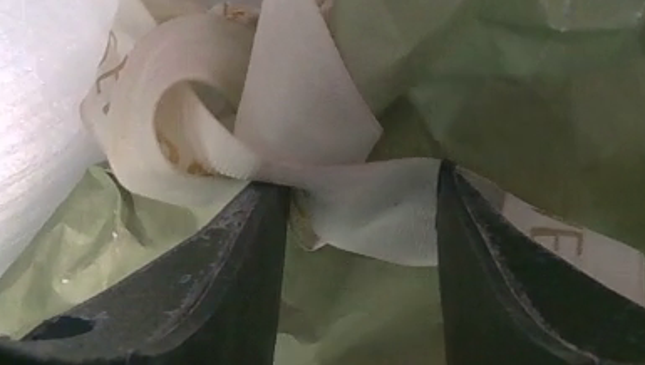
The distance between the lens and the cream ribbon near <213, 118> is thirteen centimetres.
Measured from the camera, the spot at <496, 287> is nine centimetres away.
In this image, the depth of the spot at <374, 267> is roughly sixteen centimetres.
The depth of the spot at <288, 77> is thirteen centimetres.
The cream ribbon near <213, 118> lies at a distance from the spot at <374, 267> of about five centimetres.
